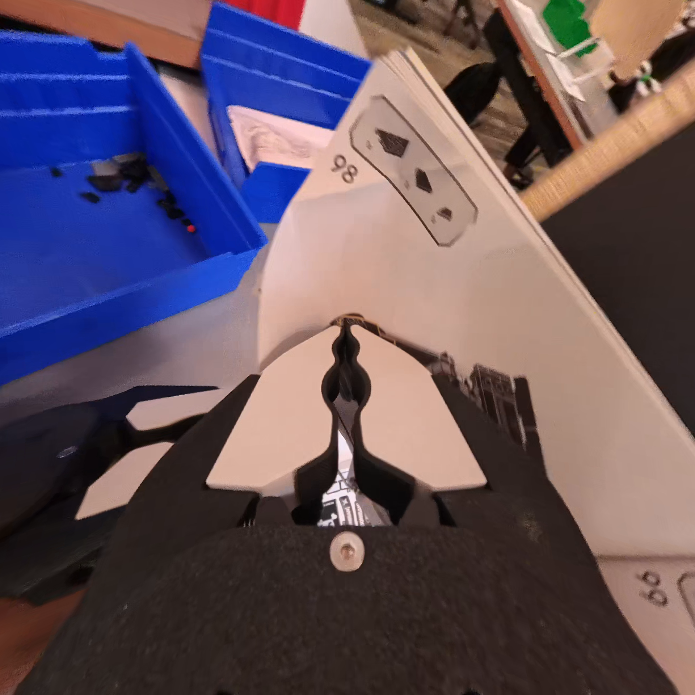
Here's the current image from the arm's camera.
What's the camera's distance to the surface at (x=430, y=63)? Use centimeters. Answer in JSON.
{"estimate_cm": 234.7}
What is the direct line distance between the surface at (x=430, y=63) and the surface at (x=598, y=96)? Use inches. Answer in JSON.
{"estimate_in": 59.2}
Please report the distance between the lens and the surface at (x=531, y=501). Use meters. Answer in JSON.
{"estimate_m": 0.061}
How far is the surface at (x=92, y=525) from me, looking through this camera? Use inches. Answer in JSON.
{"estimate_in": 3.7}
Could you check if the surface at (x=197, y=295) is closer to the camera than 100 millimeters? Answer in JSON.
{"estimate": false}
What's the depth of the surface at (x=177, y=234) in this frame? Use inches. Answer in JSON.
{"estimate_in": 12.7}
